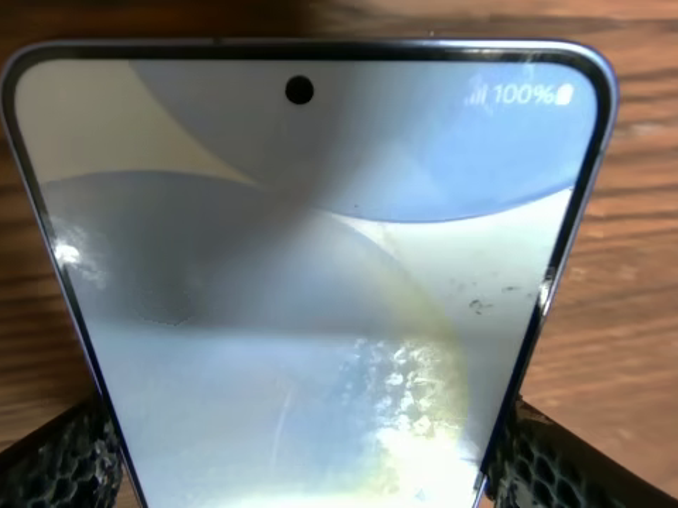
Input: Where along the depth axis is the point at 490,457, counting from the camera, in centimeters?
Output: It's about 9.2 centimeters away.
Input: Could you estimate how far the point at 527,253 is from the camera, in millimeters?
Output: Estimated at 67 millimeters.
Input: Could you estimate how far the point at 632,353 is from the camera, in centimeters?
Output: Depth: 12.3 centimeters.
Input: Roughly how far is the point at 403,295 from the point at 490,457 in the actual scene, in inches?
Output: 1.8 inches or so.
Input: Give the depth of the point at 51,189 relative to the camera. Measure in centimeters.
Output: Somewhere near 5.9 centimeters.
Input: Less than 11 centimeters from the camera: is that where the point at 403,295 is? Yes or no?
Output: Yes
